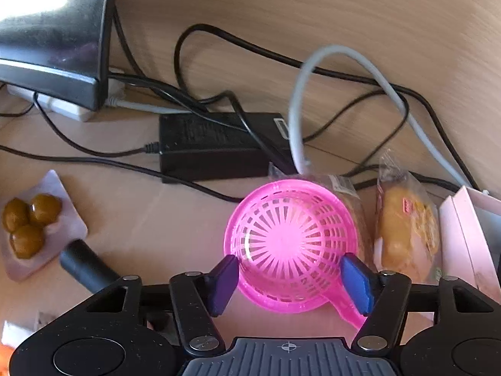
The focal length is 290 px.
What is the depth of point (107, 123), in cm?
22.2
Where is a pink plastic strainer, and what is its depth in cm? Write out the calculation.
Location: (291, 237)
Endpoints: (253, 302), (322, 187)
Size in the image = sqrt((322 - 253)**2 + (302 - 187)**2) = 134 px
Real size ~ 6.9 cm
Depth = focal length * real size / size in the image = 290 * 6.9 / 134 = 14.9 cm
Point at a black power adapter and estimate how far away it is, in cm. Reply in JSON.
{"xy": [215, 146], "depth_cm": 19.7}
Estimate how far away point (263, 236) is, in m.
0.14
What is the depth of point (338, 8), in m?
0.19
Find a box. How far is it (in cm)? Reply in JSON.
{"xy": [462, 237], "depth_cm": 17.9}
